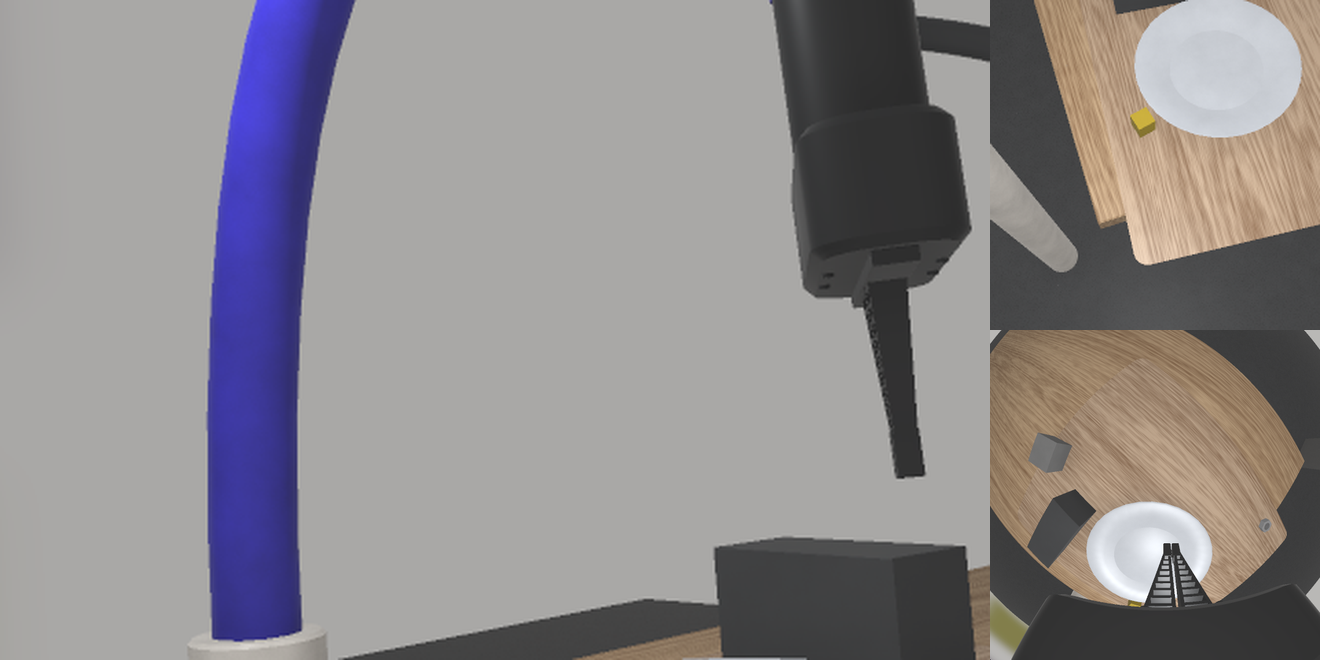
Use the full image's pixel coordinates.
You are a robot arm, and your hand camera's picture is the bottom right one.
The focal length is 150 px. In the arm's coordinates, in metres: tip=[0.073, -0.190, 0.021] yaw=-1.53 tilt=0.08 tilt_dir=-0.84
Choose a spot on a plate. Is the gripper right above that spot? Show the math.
Plate: pixel (1139, 546)
Going straight down, the gripper lands at: (1163, 513)
Error right in the picture ≈ -0.041 m
Error up in the picture ≈ -0.068 m
Picture right, in the arm's axes = (cos(yaw), sin(yaw)) = (cos(-1.53), sin(-1.53)) = (0.041, -0.999)
Picture up, in the arm's axes = (-sin(yaw), cos(yaw)) = (0.999, 0.041)
Move = error right × picture right + error up × picture up = -0.041 × (0.041, -0.999) + (-0.068) × (0.999, 0.041) = (-0.070, 0.038) m
Target = tip + move = (0.073, -0.190) + (-0.070, 0.038) = (0.003, -0.152) m
Length of the move = √((-0.070)² + 0.038²) = 0.080 m
Lined up (within 0.02 m)? 0.080 ≥ 0.02, so no
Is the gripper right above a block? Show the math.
Block: pixel (1059, 526)
Going straight down, the gripper lands at: (1163, 513)
Error right in the picture ≈ -0.149 m
Error up in the picture ≈ -0.003 m
Picture right, in the arm's axes = (cos(yaw), sin(yaw)) = (cos(-1.53), sin(-1.53)) = (0.041, -0.999)
Picture up, in the arm's axes = (-sin(yaw), cos(yaw)) = (0.999, 0.041)
Move = error right × picture right + error up × picture up = -0.149 × (0.041, -0.999) + (-0.003) × (0.999, 0.041) = (-0.009, 0.149) m
Target = tip + move = (0.073, -0.190) + (-0.009, 0.149) = (0.064, -0.041) m
Length of the move = √((-0.009)² + 0.149²) = 0.149 m
Lined up (within 0.02 m)? 0.149 ≥ 0.02, so no
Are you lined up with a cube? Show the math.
Cube: pixel (1049, 453)
Going straight down, the gripper lands at: (1163, 513)
Error right in the picture ≈ -0.172 m
Error up in the picture ≈ 0.100 m
Picture right, in the arm's axes = (cos(yaw), sin(yaw)) = (cos(-1.53), sin(-1.53)) = (0.041, -0.999)
Picture up, in the arm's axes = (-sin(yaw), cos(yaw)) = (0.999, 0.041)
Move = error right × picture right + error up × picture up = -0.172 × (0.041, -0.999) + 0.100 × (0.999, 0.041) = (0.093, 0.176) m
Target = tip + move = (0.073, -0.190) + (0.093, 0.176) = (0.166, -0.014) m
Length of the move = √(0.093² + 0.176²) = 0.199 m
Lined up (within 0.02 m)? 0.199 ≥ 0.02, so no
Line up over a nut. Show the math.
Nut: pixel (1267, 525)
Going straight down, the gripper lands at: (1163, 513)
Error right in the picture ≈ 0.233 m
Error up in the picture ≈ -0.043 m
Picture right, in the arm's axes = (cos(yaw), sin(yaw)) = (cos(-1.53), sin(-1.53)) = (0.041, -0.999)
Picture up, in the arm's axes = (-sin(yaw), cos(yaw)) = (0.999, 0.041)
Move = error right × picture right + error up × picture up = 0.233 × (0.041, -0.999) + (-0.043) × (0.999, 0.041) = (-0.033, -0.235) m
Target = tip + move = (0.073, -0.190) + (-0.033, -0.235) = (0.040, -0.425) m
Length of the move = √((-0.033)² + (-0.235)²) = 0.237 m
Lined up before the move (within 0.02 m)? 0.237 ≥ 0.02, so no
